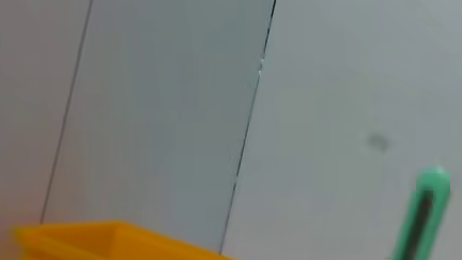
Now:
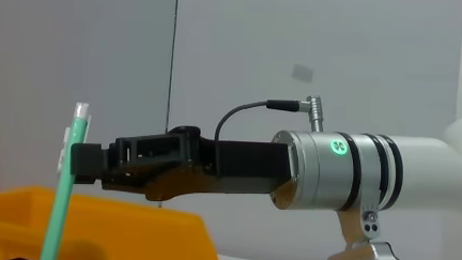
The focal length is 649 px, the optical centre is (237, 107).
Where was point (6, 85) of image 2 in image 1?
[107, 121]
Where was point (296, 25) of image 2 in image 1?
[379, 93]
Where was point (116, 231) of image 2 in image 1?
out of view
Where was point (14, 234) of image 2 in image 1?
out of view
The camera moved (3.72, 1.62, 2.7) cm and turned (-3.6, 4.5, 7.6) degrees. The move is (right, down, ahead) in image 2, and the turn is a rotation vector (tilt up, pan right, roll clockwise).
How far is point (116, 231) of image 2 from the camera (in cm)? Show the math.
Same point in image 1: out of view, so can't triangulate
Depth by eye ≈ 59.1 cm
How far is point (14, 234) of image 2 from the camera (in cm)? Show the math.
Same point in image 1: out of view, so can't triangulate
Depth by eye ≈ 47.2 cm
